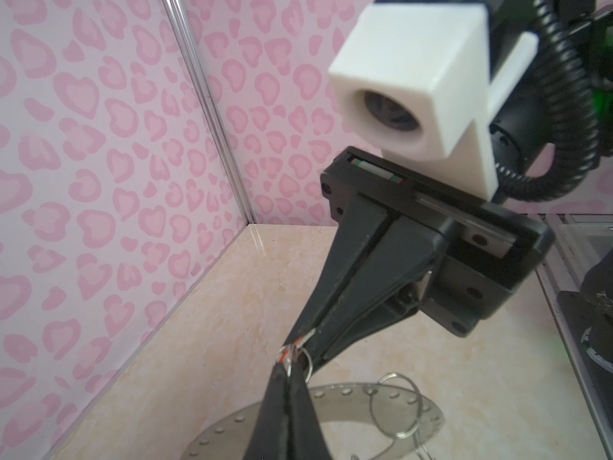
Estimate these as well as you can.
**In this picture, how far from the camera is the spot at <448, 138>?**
about 0.069 metres

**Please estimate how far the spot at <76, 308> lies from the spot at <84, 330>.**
about 0.045 metres

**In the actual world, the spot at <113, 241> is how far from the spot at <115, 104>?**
about 0.265 metres

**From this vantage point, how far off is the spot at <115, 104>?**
about 0.500 metres

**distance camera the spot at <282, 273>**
about 0.627 metres

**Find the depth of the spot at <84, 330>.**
about 0.457 metres

